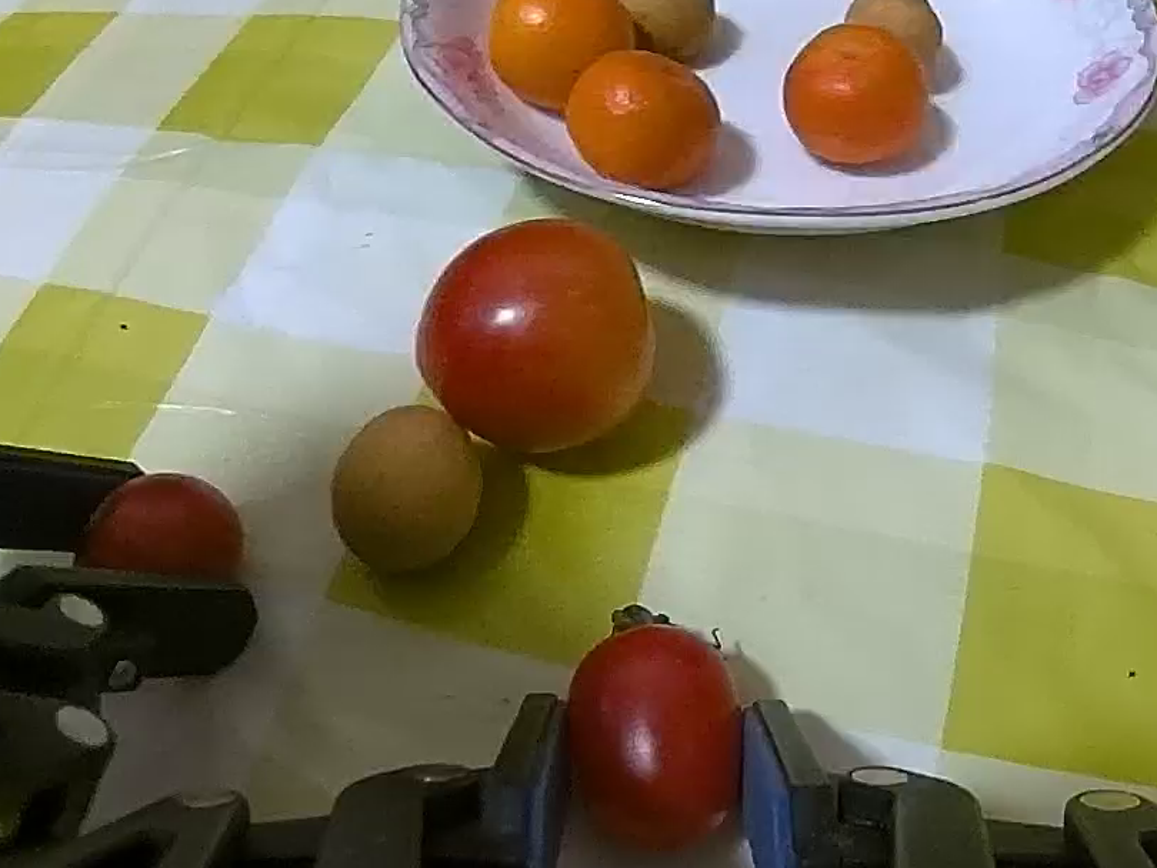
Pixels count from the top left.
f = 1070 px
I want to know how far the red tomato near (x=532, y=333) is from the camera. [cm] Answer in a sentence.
The estimated depth of the red tomato near (x=532, y=333) from the camera is 17.7 cm.

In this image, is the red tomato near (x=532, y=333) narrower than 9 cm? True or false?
True.

